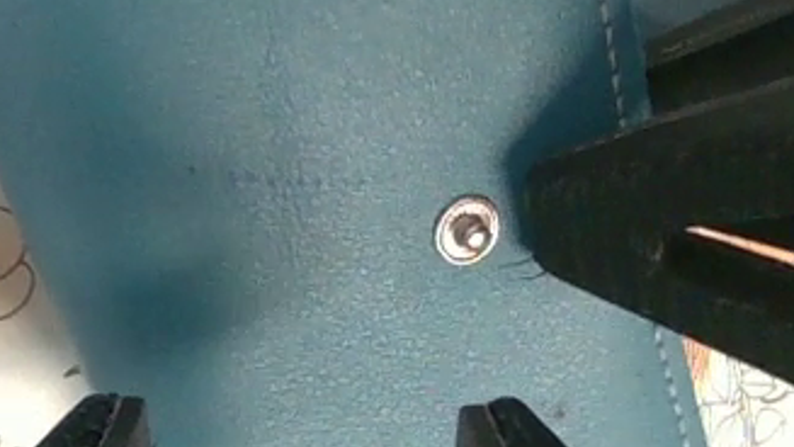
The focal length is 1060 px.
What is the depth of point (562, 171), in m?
0.120
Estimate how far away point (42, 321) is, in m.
0.125
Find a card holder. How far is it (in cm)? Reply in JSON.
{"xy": [287, 40], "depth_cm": 11.5}
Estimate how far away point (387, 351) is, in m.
0.124
